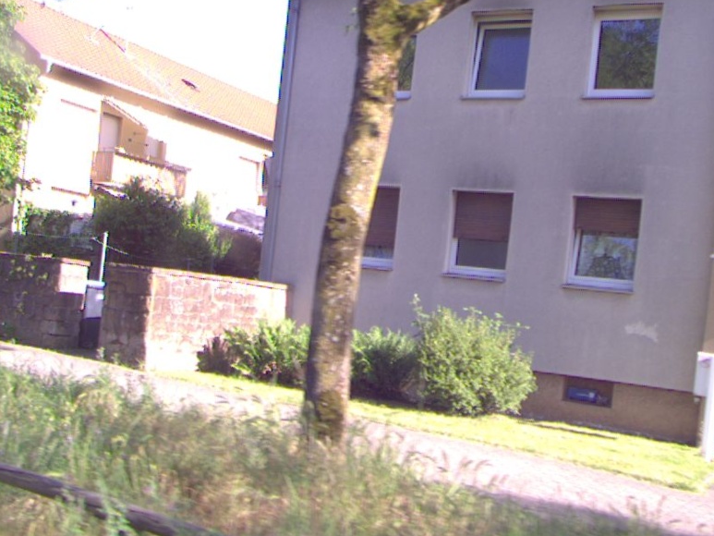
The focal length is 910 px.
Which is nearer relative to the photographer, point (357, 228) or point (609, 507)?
point (357, 228)

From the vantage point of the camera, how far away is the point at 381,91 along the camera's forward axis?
19.6 feet

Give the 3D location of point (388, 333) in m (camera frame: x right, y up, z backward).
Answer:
(0.53, -1.05, -14.99)

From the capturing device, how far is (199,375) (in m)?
13.4

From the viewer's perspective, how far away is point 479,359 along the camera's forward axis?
11676 millimetres

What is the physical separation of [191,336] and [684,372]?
7196mm

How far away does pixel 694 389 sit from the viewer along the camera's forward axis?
489 inches

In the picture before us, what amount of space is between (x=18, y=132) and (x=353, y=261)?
23.8 meters

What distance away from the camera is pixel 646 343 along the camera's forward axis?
1284 centimetres

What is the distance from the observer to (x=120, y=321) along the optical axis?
43.7 ft

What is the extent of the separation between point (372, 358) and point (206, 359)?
2.86 meters

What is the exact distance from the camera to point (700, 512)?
774 cm

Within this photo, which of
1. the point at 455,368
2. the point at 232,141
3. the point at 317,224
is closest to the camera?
the point at 455,368

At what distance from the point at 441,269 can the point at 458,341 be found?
2.94 meters

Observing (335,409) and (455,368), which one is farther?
(455,368)

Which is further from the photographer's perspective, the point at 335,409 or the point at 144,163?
the point at 144,163

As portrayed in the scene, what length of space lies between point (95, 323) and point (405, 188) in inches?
215

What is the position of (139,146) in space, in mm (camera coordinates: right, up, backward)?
(-7678, 4116, -33285)

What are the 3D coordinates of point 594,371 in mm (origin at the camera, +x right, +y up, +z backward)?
(3496, -1476, -13147)

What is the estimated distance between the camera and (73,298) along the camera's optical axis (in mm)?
14336

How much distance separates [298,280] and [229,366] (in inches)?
86.6

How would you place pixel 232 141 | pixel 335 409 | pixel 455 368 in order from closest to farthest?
1. pixel 335 409
2. pixel 455 368
3. pixel 232 141

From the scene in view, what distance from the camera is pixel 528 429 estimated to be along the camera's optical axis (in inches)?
449
